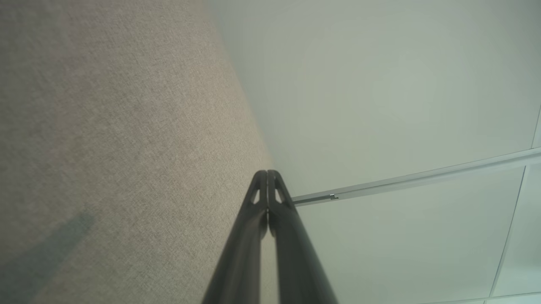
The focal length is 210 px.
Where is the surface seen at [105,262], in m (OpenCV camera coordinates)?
(-0.107, 0.076, 0.131)

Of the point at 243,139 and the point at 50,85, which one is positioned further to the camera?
the point at 243,139

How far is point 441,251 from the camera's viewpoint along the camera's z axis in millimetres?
803

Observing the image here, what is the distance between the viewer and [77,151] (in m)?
0.13

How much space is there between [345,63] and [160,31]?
531mm

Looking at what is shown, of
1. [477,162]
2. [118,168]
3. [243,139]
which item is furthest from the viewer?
[477,162]

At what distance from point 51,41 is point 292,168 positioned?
30.27 inches

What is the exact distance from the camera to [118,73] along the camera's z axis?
0.16 meters

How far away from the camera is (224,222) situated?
242 mm

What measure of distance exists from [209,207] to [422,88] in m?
0.68

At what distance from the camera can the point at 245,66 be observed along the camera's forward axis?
66.2cm

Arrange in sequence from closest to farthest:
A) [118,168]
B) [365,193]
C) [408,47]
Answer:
1. [118,168]
2. [408,47]
3. [365,193]

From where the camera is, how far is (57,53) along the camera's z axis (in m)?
0.12

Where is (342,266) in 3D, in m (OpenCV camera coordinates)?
(0.375, 0.614, 1.043)

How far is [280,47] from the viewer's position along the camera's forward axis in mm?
609

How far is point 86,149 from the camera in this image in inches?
5.14

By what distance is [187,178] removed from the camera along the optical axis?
0.20m

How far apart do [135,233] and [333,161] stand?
71.8 cm

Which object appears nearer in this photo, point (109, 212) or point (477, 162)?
point (109, 212)

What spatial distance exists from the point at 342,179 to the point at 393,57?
46.3 centimetres

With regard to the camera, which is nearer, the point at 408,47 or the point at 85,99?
the point at 85,99

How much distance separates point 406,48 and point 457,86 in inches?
7.42

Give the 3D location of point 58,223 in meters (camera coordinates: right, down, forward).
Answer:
(-0.121, 0.045, 0.112)
